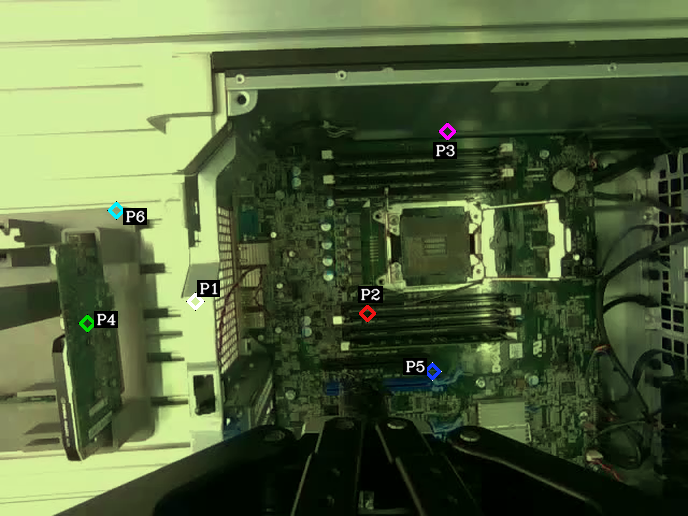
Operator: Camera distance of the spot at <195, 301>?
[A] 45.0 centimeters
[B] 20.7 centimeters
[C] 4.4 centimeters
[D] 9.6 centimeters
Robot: B
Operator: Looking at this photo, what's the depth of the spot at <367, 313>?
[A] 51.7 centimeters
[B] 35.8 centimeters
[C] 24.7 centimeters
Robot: B
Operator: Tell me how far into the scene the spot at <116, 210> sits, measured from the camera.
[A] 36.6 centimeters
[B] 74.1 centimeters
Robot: A
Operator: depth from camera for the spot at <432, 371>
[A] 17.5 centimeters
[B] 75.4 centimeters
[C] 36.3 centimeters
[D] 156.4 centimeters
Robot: C
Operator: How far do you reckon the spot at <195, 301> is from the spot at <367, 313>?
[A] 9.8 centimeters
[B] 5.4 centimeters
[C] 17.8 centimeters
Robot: C
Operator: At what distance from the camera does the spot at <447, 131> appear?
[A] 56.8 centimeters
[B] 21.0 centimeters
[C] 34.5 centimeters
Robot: C
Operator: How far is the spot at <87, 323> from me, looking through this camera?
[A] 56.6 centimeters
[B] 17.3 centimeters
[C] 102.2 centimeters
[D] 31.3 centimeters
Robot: D
